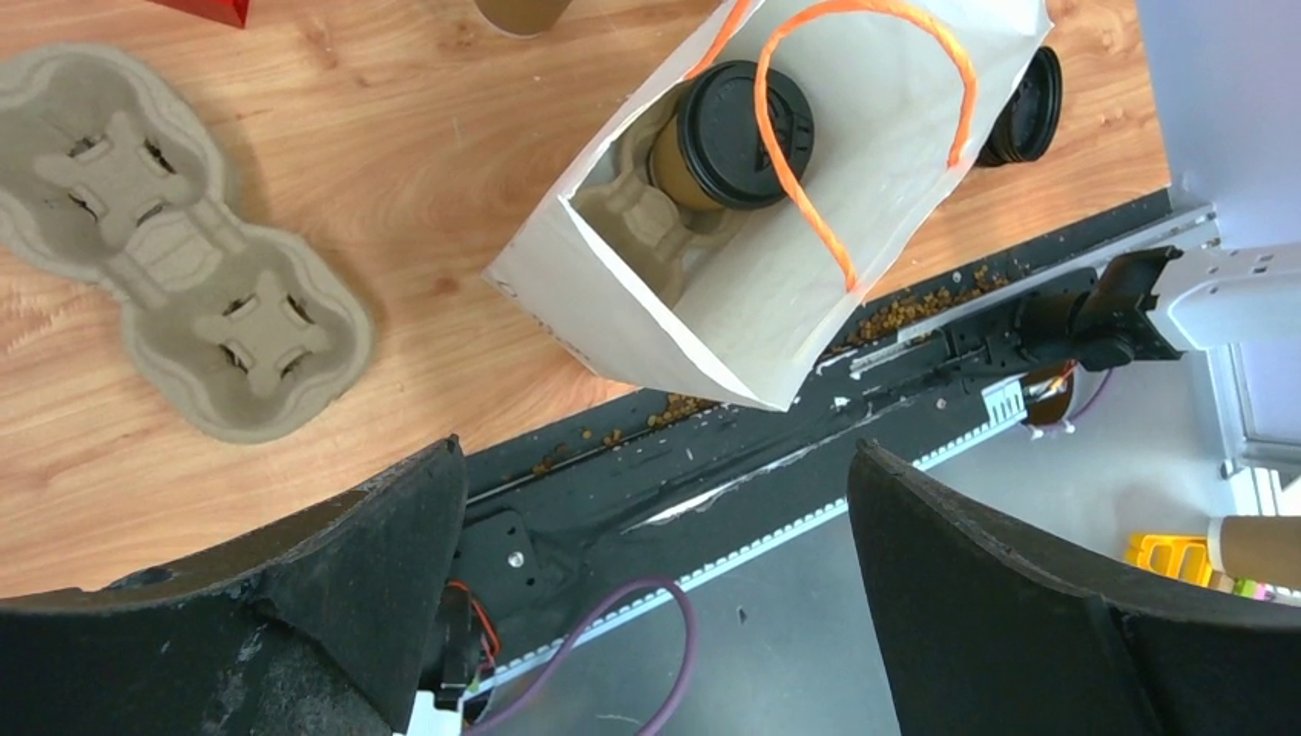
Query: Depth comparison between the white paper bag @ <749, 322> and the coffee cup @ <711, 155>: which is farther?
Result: the coffee cup
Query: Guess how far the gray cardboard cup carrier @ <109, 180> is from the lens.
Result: 35.9 cm
